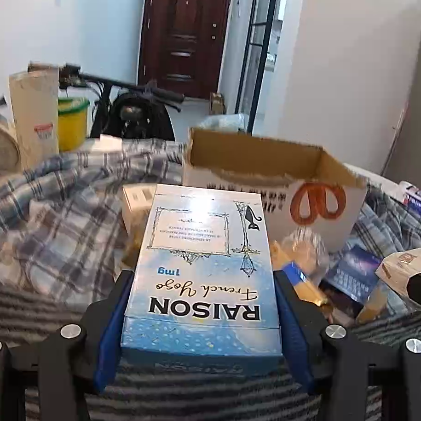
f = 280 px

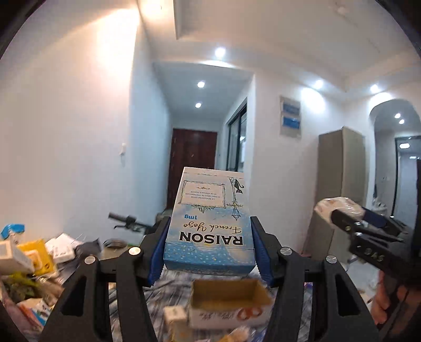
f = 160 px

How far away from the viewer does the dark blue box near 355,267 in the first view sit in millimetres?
259 millimeters
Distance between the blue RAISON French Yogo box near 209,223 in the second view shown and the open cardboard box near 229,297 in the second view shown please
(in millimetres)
483 millimeters
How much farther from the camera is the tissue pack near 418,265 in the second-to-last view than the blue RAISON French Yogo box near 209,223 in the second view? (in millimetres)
64 millimeters
